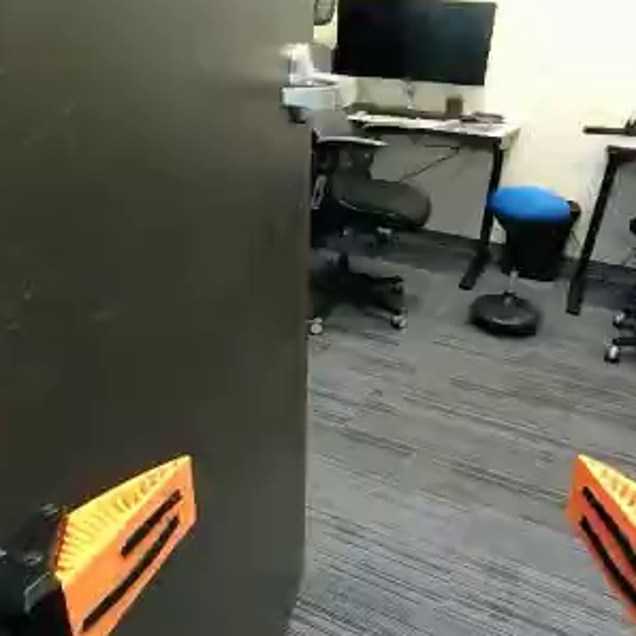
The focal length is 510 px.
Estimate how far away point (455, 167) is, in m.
2.989
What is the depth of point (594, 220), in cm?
262.0
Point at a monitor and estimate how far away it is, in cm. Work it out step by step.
Location: (393, 39)
Opposite edges: (338, 33), (489, 45)
Span in pixels = √((489 − 338)² + (45 − 33)²) = 151 px
Physical span ≈ 79.0 cm
Depth = focal length × physical span ÷ span in pixels = 510 × 79.0 ÷ 151 = 266.8 cm
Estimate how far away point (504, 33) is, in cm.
260.8
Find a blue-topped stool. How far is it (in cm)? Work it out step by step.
Location: (534, 216)
Opposite edges: (510, 337), (539, 188)
Span in pixels = √((539 − 510)² + (337 − 188)²) = 152 px
Physical span ≈ 62.2 cm
Depth = focal length × physical span ÷ span in pixels = 510 × 62.2 ÷ 152 = 208.7 cm
